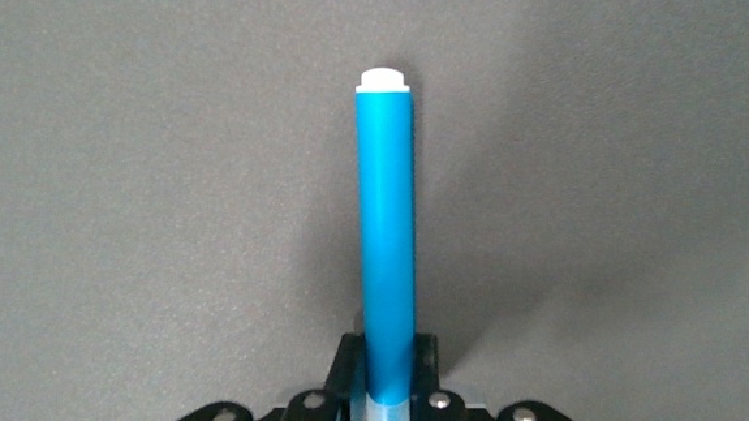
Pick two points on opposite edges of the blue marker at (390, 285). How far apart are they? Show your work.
Actual size: about 1.5 cm
Edges: (363, 286), (413, 285)
Apparent size = sqrt((413 - 363)^2 + (286 - 285)^2) = 50 px
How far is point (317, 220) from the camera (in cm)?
15.5
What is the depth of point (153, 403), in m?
0.17
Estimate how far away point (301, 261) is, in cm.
15.7
